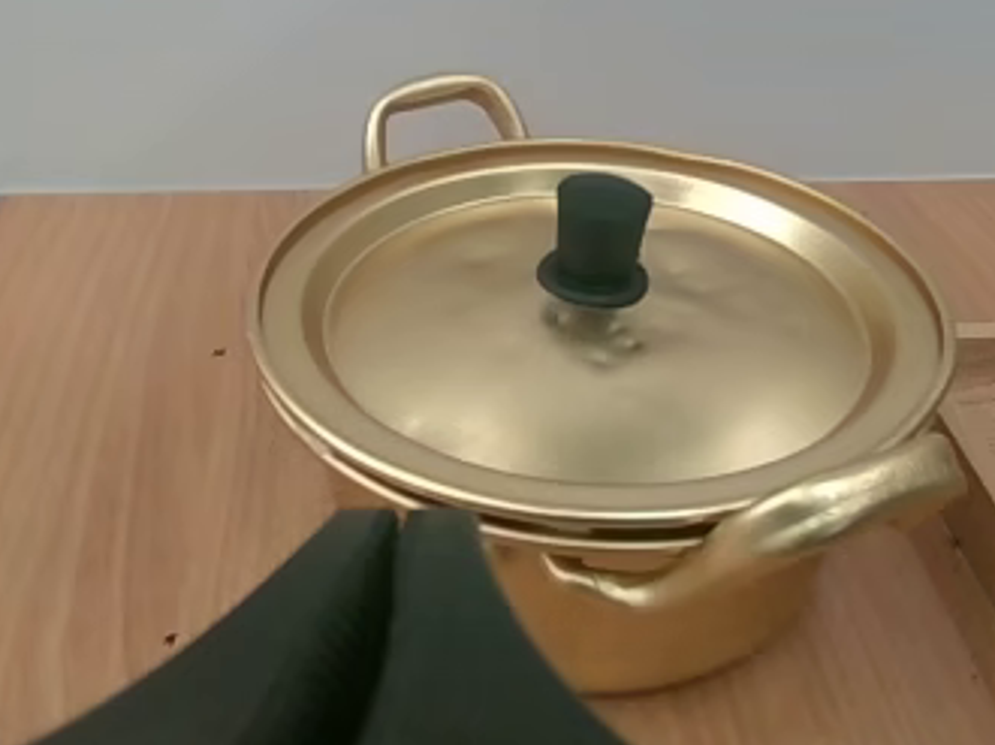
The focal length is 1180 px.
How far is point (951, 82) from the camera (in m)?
0.499
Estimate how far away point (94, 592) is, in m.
0.299
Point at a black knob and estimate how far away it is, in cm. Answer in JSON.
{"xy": [601, 239], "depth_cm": 27.5}
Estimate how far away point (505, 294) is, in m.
0.287
